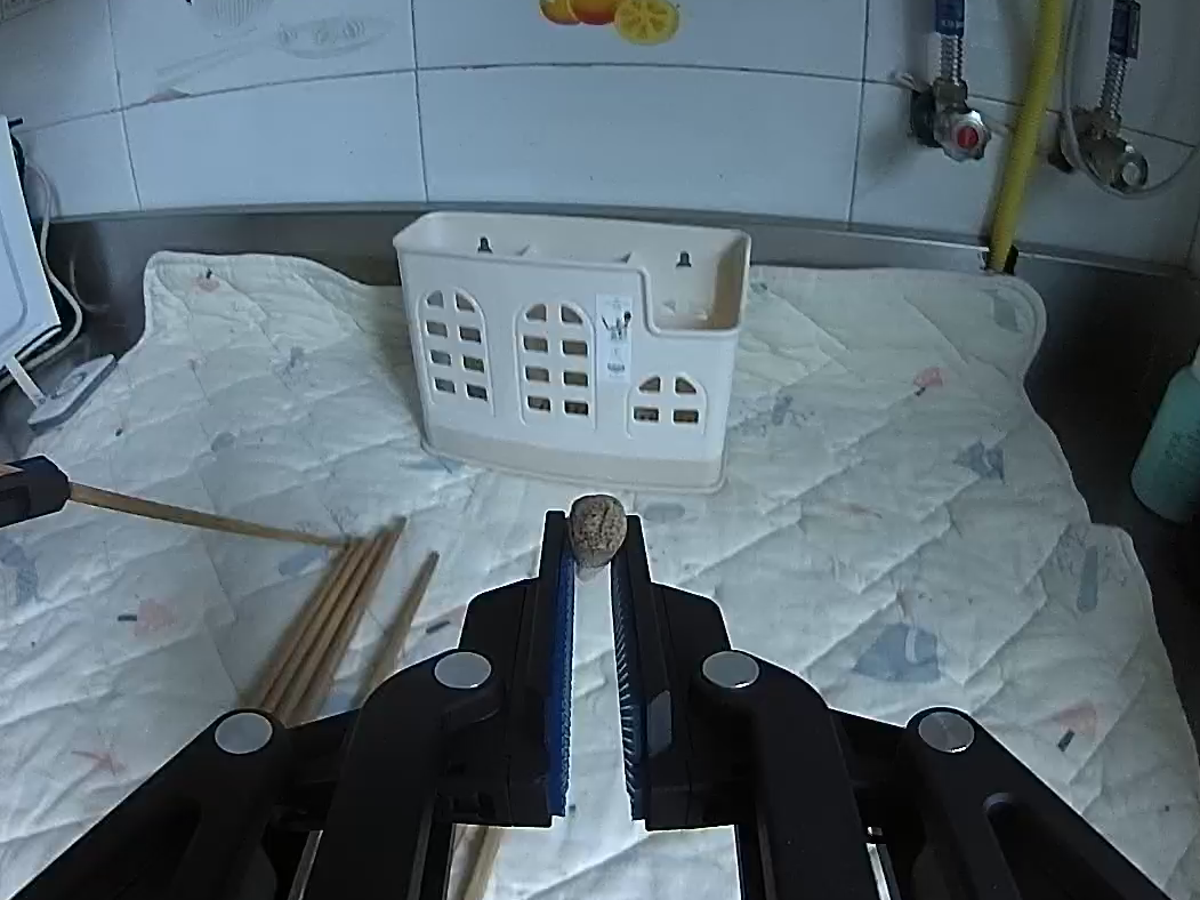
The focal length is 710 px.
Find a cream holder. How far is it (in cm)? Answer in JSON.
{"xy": [574, 359], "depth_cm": 38.2}
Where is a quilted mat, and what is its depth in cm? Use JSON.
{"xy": [871, 554], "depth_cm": 35.5}
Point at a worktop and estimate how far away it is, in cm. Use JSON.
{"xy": [1122, 267], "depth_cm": 43.7}
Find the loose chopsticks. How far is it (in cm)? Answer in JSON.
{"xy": [335, 611], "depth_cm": 32.5}
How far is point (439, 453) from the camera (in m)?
0.447
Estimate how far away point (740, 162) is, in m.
0.493
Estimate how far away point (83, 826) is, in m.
0.201
